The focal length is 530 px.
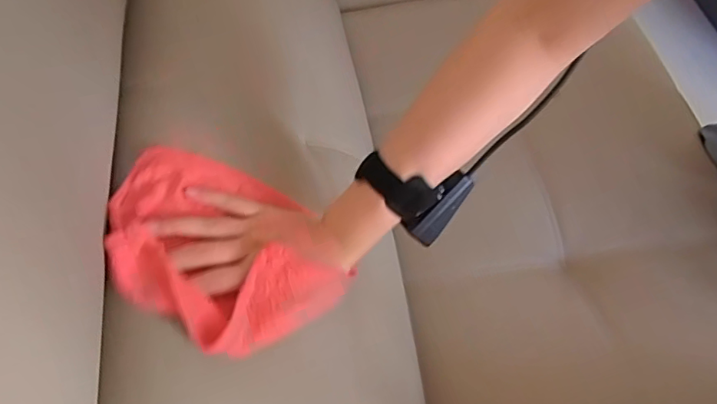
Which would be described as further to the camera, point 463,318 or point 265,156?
point 265,156

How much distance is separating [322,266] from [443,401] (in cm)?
25.3

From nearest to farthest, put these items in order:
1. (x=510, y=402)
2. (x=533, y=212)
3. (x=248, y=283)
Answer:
(x=248, y=283), (x=510, y=402), (x=533, y=212)

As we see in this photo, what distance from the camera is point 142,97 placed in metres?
0.850

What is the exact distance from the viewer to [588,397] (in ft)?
1.816

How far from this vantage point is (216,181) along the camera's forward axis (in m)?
0.436

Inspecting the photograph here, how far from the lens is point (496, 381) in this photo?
0.573 meters

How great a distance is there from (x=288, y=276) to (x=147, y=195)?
0.128m

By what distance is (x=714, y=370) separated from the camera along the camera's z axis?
55.8 centimetres

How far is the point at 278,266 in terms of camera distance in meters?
0.393

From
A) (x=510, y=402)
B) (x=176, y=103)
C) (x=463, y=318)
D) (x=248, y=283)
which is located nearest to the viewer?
(x=248, y=283)

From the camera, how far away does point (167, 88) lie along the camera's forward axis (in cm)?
85.8

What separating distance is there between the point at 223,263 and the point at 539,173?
0.487 m

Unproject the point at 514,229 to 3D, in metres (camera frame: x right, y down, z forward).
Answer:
(0.202, 0.035, 0.677)

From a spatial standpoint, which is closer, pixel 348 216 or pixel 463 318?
pixel 348 216

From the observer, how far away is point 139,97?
84.9 cm

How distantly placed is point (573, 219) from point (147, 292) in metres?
0.535

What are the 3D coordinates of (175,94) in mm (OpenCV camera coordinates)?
(-300, -177, 861)

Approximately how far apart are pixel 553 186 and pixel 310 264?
1.441 feet

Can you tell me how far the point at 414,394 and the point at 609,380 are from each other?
8.80 inches

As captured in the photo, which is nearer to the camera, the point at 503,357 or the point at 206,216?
the point at 206,216

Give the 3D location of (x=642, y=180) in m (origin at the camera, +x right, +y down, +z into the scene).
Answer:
(0.389, -0.030, 0.720)

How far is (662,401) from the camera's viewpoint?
0.545 m
